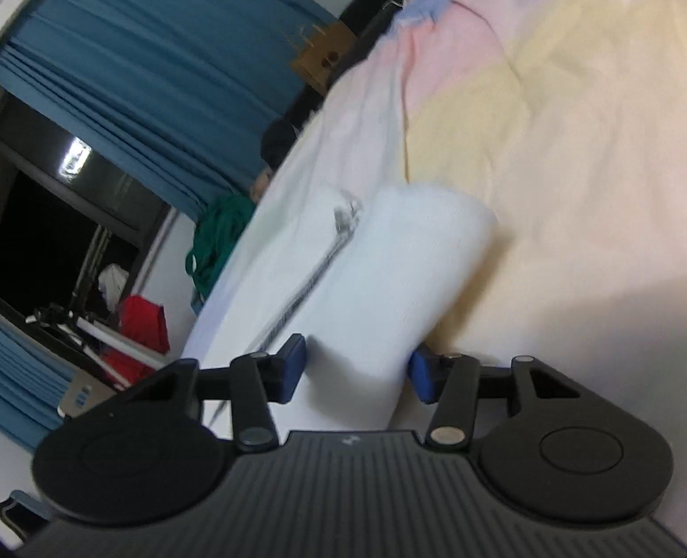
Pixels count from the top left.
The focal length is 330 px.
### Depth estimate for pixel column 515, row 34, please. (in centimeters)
18.9 centimetres

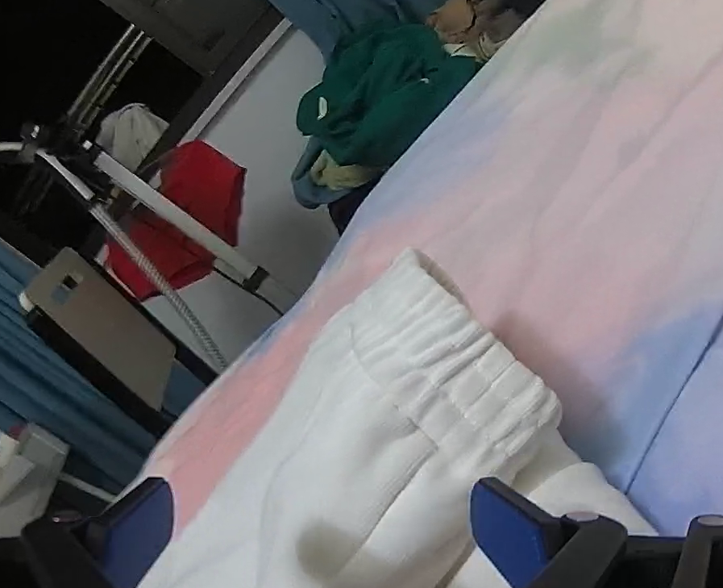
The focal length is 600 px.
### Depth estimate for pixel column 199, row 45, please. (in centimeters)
164.8 centimetres

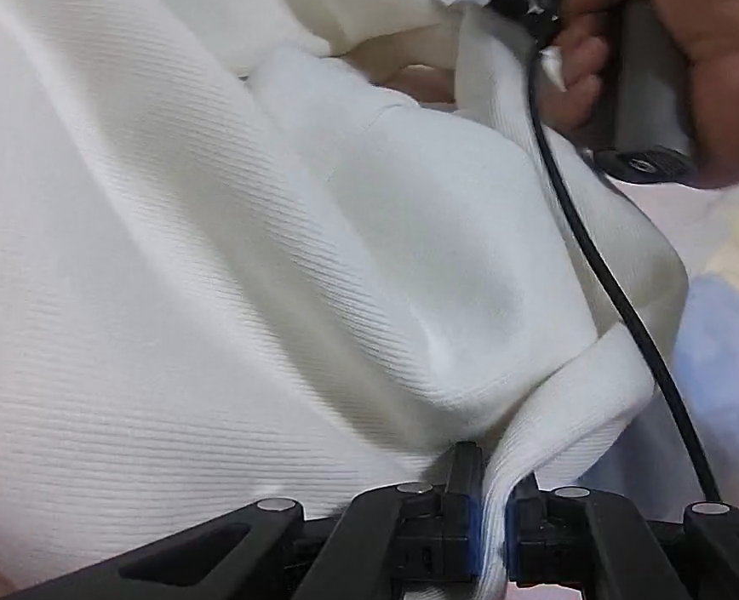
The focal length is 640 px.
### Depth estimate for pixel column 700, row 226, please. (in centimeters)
46.8 centimetres

